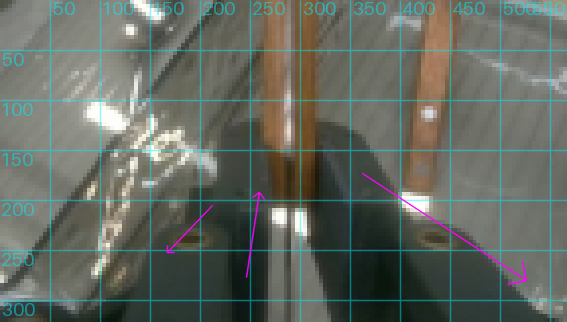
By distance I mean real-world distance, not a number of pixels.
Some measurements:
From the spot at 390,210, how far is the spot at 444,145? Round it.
About 18 cm.
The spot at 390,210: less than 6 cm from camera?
No.
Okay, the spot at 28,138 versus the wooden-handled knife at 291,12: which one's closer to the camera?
The wooden-handled knife at 291,12.
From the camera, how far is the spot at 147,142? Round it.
About 20 cm.
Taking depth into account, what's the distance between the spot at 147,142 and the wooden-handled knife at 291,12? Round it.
About 13 cm.
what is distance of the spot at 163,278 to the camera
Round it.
About 6 cm.
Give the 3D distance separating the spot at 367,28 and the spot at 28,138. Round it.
About 21 cm.
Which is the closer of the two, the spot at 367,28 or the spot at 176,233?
The spot at 176,233.
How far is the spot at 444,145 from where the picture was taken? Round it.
About 25 cm.
